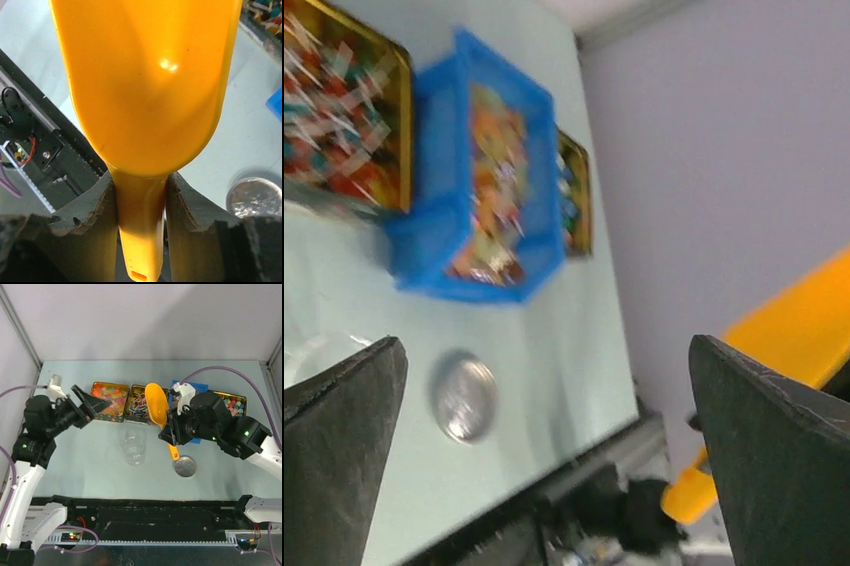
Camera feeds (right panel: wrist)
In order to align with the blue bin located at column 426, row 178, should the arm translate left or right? left
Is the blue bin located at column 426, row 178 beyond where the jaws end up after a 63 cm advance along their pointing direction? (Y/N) N.
